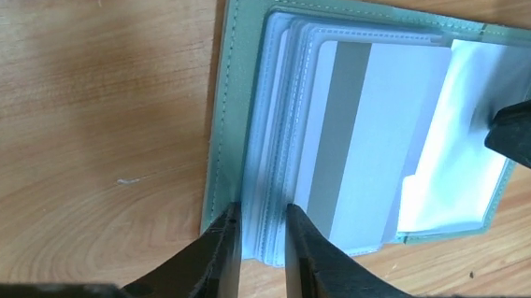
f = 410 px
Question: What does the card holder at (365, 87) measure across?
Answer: The card holder at (365, 87): about 10cm.

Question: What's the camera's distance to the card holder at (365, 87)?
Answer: 14cm from the camera.

